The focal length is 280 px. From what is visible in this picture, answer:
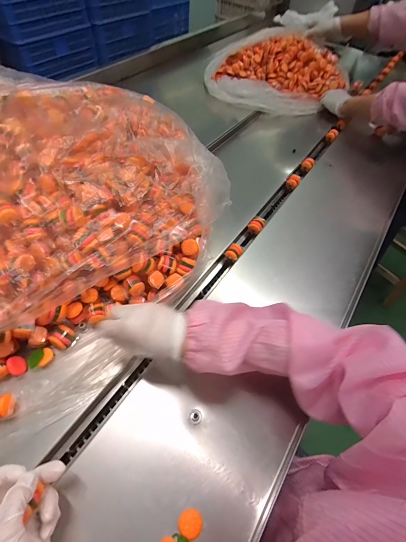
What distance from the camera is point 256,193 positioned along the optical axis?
42.55 inches

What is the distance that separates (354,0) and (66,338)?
1821 mm

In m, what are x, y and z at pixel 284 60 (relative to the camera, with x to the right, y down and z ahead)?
(0.288, -0.748, 0.988)

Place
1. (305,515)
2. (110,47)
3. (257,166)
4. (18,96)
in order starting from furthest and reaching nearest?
1. (110,47)
2. (257,166)
3. (18,96)
4. (305,515)

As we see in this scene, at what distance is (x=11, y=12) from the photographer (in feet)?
5.051

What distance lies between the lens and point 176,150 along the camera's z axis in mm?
491

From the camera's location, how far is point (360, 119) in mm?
857

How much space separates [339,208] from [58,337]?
1103 millimetres

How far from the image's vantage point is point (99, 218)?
43.5 cm

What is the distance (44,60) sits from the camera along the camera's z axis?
1.802 meters

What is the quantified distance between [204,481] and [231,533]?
0.064m

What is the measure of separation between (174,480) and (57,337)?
10.52 inches

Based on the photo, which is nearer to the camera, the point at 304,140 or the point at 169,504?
the point at 169,504

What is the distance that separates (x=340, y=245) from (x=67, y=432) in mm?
1262

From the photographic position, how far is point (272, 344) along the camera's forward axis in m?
0.345

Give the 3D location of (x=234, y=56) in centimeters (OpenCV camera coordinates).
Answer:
(10.9, -75.4, 97.8)

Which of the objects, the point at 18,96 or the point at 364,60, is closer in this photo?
the point at 18,96

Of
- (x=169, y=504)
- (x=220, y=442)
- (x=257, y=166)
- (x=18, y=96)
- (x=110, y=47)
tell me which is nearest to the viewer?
(x=169, y=504)

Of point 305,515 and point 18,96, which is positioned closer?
point 305,515

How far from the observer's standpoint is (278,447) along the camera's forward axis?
1.403 ft

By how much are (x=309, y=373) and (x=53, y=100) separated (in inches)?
24.58

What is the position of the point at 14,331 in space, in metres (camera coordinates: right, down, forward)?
(-0.269, 0.086, 0.401)

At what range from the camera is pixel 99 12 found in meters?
1.832
